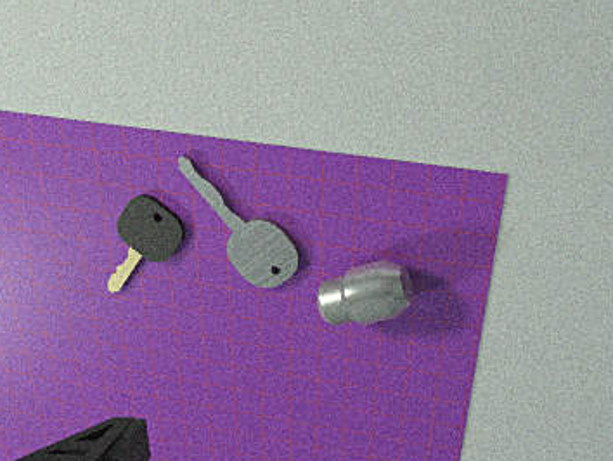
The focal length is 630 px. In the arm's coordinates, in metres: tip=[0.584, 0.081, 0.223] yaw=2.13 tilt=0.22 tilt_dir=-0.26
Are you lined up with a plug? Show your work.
Plug: at (366, 293)
Spot straight below the gripper: (447, 214)
Gap right in the image ≈ -0.026 m
Gap up in the image ≈ -0.025 m
Image right, in the arm's axes = (cos(yaw), sin(yaw)) = (cos(2.13), sin(2.13)) = (-0.531, 0.848)
Image up, in the arm's axes = (-sin(yaw), cos(yaw)) = (-0.848, -0.531)
Move = gap right × image right + gap up × image up = -0.026 × (-0.531, 0.848) + (-0.025) × (-0.848, -0.531) = (0.035, -0.009) m
Goal = tip + move = (0.584, 0.081) + (0.035, -0.009) = (0.619, 0.072) m
Distance to move = √(0.035² + (-0.009)²) = 0.036 m
Lined up (within 0.02 m)? 0.036 ≥ 0.02, so no
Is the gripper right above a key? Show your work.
Key: at (250, 238)
Spot straight below the gripper: (447, 214)
Gap right in the image ≈ -0.076 m
Gap up in the image ≈ -0.015 m
Image right, in the arm's axes = (cos(yaw), sin(yaw)) = (cos(2.13), sin(2.13)) = (-0.531, 0.848)
Image up, in the arm's axes = (-sin(yaw), cos(yaw)) = (-0.848, -0.531)
Move = gap right × image right + gap up × image up = -0.076 × (-0.531, 0.848) + (-0.015) × (-0.848, -0.531) = (0.053, -0.056) m
Goal = tip + move = (0.584, 0.081) + (0.053, -0.056) = (0.637, 0.025) m
Distance to move = √(0.053² + (-0.056)²) = 0.077 m
Lined up (within 0.02 m)? 0.077 ≥ 0.02, so no
